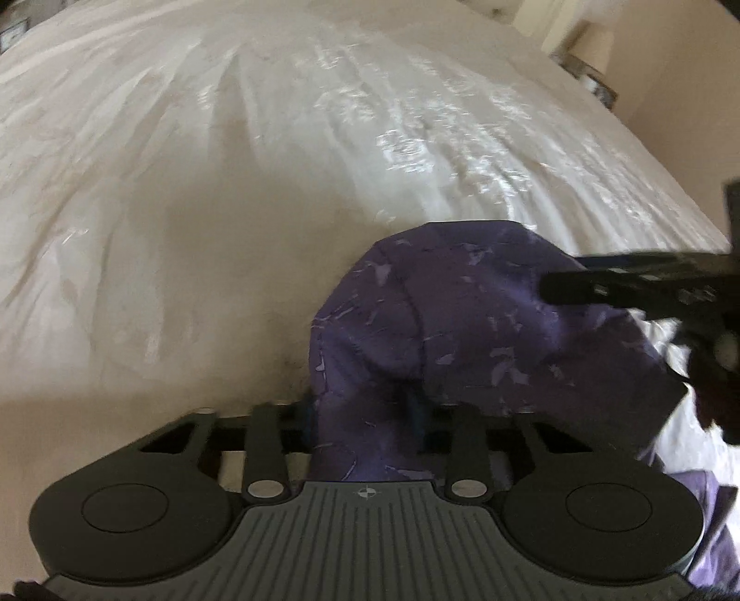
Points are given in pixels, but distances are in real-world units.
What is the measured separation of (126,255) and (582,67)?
1.723m

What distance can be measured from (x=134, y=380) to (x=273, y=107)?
20.5 centimetres

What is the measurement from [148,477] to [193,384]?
62 mm

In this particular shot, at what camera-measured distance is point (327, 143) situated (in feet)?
0.677

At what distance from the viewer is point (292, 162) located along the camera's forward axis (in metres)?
0.186

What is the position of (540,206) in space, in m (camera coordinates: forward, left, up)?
(0.280, -0.158, 0.097)

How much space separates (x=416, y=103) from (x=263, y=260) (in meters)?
0.252

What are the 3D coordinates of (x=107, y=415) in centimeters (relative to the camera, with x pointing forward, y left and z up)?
(9.7, 10.0, -4.0)

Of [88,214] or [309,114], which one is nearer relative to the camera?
[88,214]

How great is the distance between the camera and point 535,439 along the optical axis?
0.244ft

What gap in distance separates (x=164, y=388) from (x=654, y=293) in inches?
9.05

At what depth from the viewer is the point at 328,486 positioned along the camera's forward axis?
0.204 feet

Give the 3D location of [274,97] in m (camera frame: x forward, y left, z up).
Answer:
(0.218, 0.073, 0.164)

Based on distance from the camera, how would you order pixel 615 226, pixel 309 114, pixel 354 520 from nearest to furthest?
pixel 354 520 → pixel 309 114 → pixel 615 226

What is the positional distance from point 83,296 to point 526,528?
0.580 feet

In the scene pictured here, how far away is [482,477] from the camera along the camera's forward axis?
0.064 m

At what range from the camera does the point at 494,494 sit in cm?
5.9

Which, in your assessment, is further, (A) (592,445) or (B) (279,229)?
(B) (279,229)

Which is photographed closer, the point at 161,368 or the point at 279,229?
the point at 161,368

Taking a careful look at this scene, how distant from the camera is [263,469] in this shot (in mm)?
67

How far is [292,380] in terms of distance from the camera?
0.129 m

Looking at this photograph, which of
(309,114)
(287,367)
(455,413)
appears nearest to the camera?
(455,413)

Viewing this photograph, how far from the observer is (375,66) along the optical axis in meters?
0.316
